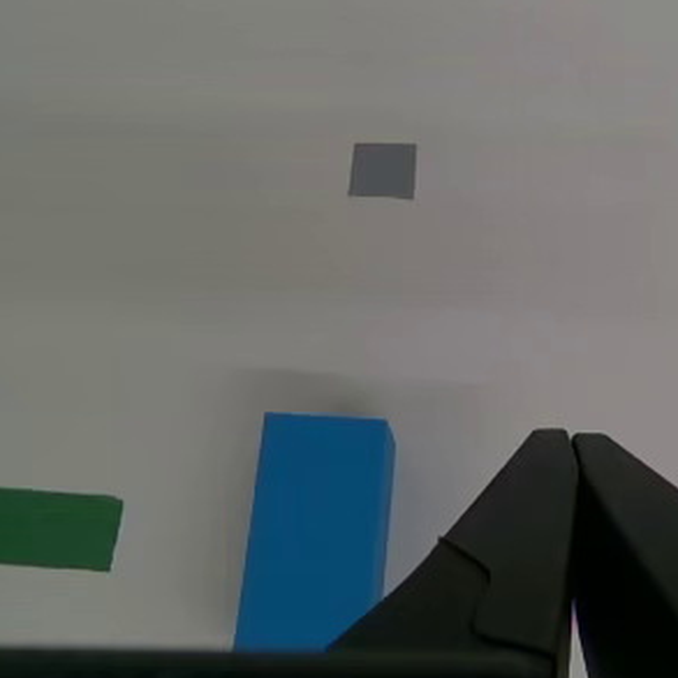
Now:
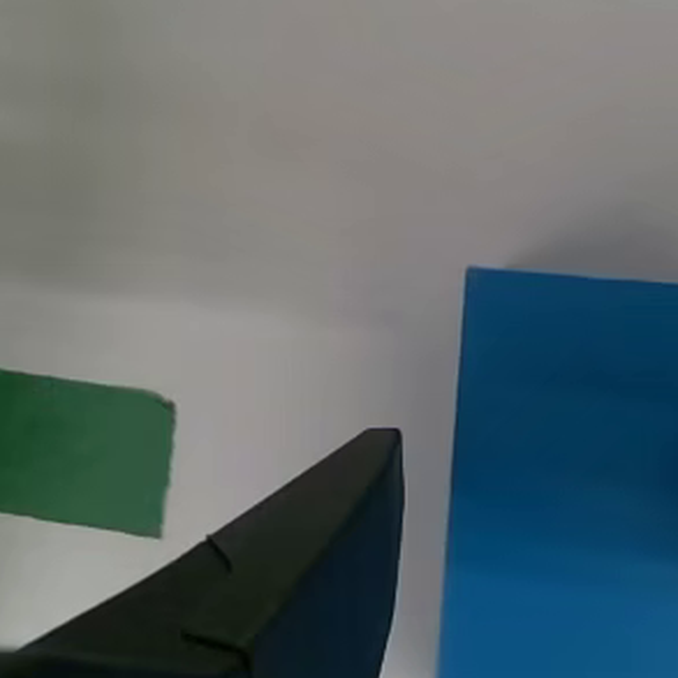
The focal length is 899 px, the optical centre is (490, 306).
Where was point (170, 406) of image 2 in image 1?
[120, 502]
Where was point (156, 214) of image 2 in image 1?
[121, 408]
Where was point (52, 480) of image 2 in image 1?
[51, 546]
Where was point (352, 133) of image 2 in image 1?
[220, 367]
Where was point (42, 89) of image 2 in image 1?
[69, 352]
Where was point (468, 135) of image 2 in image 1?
[274, 367]
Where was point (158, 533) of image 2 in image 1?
[108, 569]
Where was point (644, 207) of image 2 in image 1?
[354, 395]
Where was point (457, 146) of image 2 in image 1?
[269, 372]
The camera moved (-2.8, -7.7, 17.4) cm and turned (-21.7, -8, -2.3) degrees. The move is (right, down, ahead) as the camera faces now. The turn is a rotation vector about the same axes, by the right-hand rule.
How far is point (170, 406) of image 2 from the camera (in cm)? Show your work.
In image 1: (120, 502)
Lens distortion: small
Without the rotation = (120, 502) rotated by (21.7, 8, 2.3) degrees = (262, 144)
Parallax in y = 144 − 406 = -262 px
Pixels from centre = 144 − 306 = -162 px
Depth = (focal length × move down − pixels from centre × move ahead) / parallax = (899 × (-7.7) − (-162) × 17.4) / (-262) = (-6922.3 − (-2818.8)) / (-262) = -4103.5 / (-262) = 15.7 cm
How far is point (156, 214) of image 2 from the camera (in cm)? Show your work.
In image 1: (121, 408)
Lens distortion: small
Without the rotation = (121, 408) rotated by (21.7, 8, 2.3) degrees = (256, 52)
Parallax in y = 52 − 214 = -162 px
Pixels from centre = 52 − 306 = -254 px
Depth = (focal length × move down − pixels from centre × move ahead) / parallax = (899 × (-7.7) − (-254) × 17.4) / (-162) = (-6922.3 − (-4419.6)) / (-162) = -2502.7 / (-162) = 15.4 cm
